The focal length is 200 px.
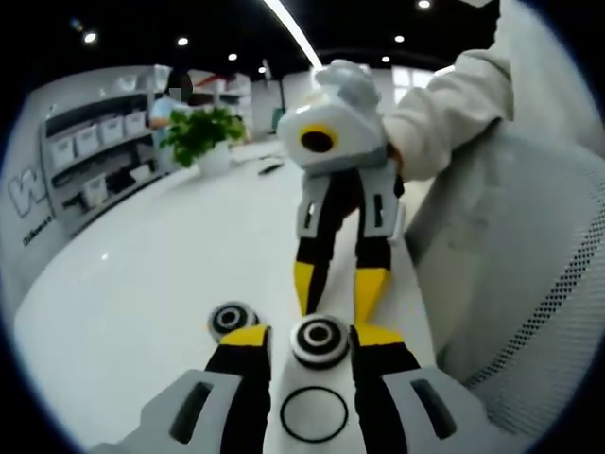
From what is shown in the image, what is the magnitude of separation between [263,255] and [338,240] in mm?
99

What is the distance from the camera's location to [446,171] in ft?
0.680

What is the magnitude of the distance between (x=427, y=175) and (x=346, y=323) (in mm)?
193

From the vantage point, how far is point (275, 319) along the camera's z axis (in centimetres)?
16.5

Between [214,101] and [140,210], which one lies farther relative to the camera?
[214,101]

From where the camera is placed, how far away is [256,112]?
418.8 centimetres

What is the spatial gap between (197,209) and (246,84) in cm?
461.4

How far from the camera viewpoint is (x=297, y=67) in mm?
3787

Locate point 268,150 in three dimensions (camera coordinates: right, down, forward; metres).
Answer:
(-0.221, -0.473, 1.081)

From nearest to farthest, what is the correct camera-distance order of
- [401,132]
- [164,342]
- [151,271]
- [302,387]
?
1. [302,387]
2. [164,342]
3. [401,132]
4. [151,271]

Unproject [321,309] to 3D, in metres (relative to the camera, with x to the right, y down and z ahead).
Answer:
(0.013, 0.069, 0.171)

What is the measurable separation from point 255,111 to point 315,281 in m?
5.192

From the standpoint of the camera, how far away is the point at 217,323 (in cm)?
13.9

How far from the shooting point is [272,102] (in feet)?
13.167

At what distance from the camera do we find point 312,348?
121 mm

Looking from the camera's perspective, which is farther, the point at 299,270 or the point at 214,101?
the point at 214,101

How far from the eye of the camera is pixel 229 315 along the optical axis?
147mm
